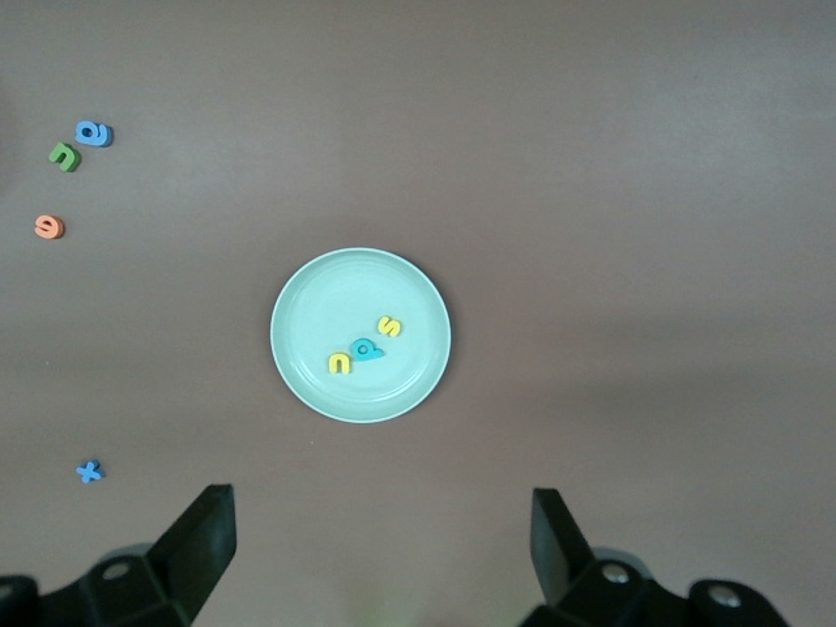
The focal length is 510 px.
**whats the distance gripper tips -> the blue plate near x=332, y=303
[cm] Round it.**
42 centimeters.

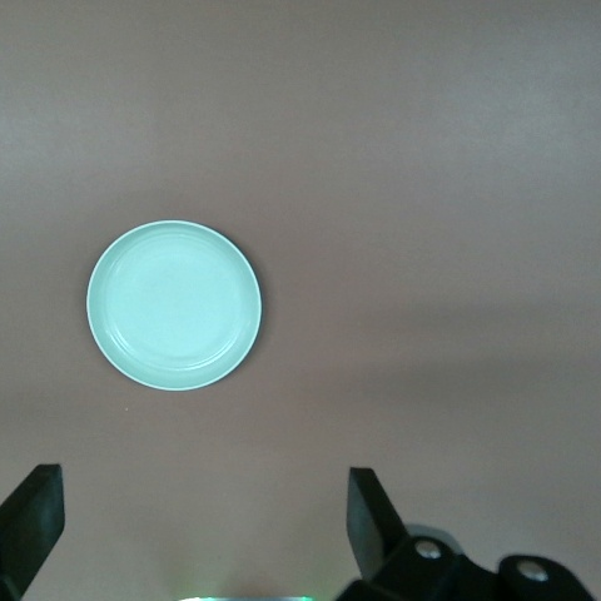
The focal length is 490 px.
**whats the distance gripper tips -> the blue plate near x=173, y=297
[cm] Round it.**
42 centimeters.

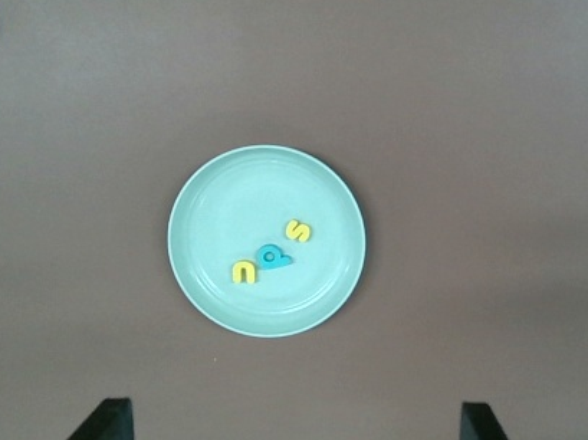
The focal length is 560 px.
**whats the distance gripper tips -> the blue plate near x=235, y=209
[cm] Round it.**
43 centimeters.

